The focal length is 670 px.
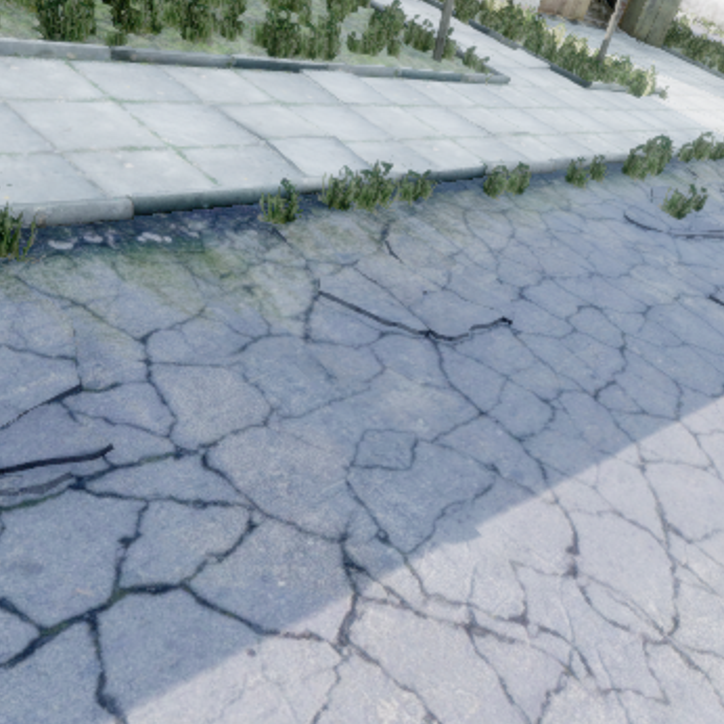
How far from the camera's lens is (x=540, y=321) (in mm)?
5845

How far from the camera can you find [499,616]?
3.25 meters

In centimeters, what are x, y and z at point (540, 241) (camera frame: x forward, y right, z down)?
(729, 199, -130)

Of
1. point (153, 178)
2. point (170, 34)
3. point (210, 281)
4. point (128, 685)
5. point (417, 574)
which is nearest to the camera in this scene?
point (128, 685)

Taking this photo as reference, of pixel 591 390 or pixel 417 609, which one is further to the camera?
pixel 591 390

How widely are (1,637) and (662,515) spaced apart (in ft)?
11.9

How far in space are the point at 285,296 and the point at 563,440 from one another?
90.8 inches

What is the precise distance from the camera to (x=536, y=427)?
459 centimetres

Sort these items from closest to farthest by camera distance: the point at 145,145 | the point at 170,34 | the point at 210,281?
1. the point at 210,281
2. the point at 145,145
3. the point at 170,34

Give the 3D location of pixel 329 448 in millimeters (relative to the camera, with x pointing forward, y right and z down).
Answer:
(3975, -170, 525)

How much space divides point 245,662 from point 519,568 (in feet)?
5.03

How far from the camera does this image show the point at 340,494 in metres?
3.70

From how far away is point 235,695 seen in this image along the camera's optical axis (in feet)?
8.89

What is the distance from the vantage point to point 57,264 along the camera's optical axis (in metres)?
4.83

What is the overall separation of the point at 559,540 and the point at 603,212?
607cm

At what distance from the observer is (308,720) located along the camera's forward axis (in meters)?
2.67

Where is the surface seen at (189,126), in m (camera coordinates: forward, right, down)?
(7.24, -1.64, -2.29)

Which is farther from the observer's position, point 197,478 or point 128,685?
point 197,478

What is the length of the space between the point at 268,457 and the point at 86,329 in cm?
143

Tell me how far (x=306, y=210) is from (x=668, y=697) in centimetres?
496

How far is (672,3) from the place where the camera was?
22893 millimetres

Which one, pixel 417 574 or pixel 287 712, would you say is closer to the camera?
pixel 287 712

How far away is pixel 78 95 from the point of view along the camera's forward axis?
23.4 feet
